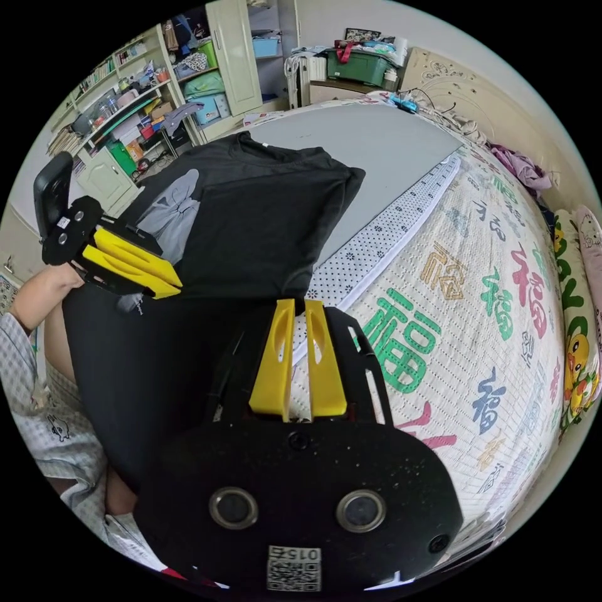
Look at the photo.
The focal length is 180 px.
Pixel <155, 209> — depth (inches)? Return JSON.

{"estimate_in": 14.2}

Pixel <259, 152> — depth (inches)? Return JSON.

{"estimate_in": 15.7}

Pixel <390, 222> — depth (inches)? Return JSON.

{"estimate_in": 12.3}

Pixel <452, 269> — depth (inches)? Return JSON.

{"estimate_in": 11.0}

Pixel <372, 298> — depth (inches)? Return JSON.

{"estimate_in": 11.0}

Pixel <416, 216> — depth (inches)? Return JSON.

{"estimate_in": 12.5}

